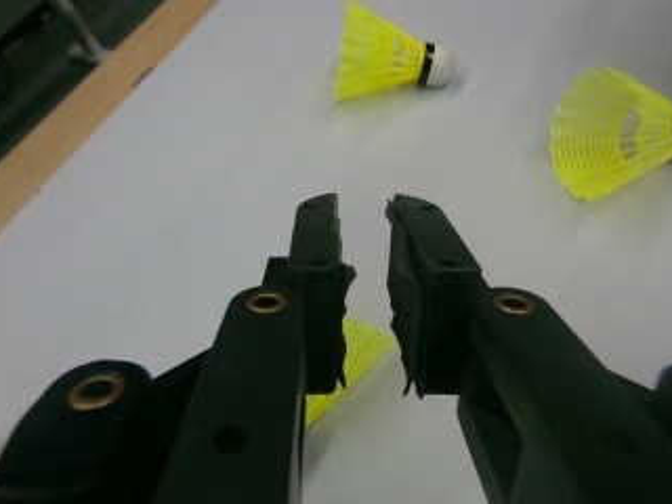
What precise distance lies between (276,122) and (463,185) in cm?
14.4

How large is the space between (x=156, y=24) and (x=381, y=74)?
0.278m

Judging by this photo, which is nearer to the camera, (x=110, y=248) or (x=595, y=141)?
(x=595, y=141)

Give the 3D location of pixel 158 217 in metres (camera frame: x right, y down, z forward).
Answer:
(-0.119, -0.023, 0.305)

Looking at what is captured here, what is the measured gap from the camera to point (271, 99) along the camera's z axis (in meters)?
0.344

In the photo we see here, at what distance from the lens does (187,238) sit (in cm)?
29.1

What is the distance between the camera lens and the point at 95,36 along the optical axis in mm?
1510

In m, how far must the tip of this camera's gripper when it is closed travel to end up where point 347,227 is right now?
0.161

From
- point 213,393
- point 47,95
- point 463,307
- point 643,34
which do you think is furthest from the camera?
point 47,95

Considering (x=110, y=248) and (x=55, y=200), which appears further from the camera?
(x=55, y=200)

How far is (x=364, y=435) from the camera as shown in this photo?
0.693 ft

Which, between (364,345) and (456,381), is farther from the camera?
(364,345)

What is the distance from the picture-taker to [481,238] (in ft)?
0.826

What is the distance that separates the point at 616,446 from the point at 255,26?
0.426 meters

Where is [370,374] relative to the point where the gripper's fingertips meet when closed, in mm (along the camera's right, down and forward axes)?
(8, 59, 114)

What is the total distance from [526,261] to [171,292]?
202mm

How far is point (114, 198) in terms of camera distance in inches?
12.69

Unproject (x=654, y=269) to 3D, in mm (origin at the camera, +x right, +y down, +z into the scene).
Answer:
(158, 9, 225)

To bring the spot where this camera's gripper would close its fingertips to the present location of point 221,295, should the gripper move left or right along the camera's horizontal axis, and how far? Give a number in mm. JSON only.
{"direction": "left", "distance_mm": 76}

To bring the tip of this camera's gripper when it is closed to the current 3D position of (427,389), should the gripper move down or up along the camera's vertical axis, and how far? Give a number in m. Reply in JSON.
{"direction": "down", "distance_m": 0.025}

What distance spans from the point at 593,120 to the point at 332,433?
0.700 ft

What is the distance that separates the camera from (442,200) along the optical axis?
0.884 feet

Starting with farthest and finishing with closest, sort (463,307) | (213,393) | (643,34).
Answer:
(643,34) > (463,307) > (213,393)

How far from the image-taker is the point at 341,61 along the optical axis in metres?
0.293

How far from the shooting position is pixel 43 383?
0.842 ft

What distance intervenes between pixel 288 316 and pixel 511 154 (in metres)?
0.244

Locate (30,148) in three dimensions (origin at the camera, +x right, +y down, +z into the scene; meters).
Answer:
(-0.264, -0.090, 0.390)
